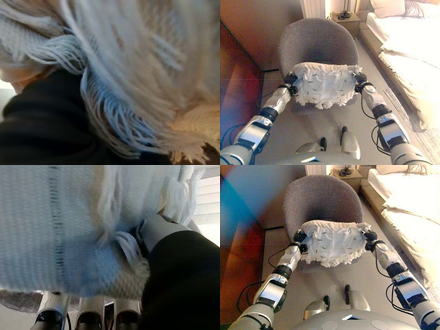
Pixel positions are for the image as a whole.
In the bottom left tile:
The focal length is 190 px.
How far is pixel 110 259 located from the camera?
0.09m

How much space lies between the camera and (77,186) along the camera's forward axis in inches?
3.01

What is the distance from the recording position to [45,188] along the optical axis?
0.245 feet

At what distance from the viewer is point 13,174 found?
0.07 meters

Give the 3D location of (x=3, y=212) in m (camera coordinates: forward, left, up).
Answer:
(0.075, 0.043, 0.014)

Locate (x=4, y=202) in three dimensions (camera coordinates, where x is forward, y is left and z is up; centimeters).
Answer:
(7.4, 4.2, 1.8)

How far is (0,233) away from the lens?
0.08 metres

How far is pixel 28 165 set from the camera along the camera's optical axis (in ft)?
0.23

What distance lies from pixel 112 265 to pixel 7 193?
0.180 ft

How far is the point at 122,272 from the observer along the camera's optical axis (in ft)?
0.30

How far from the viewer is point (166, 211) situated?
0.09 metres

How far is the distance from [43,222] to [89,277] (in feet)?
0.11

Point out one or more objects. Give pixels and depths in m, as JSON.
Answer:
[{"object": "cushion", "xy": [7, 189], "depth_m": 0.072}]
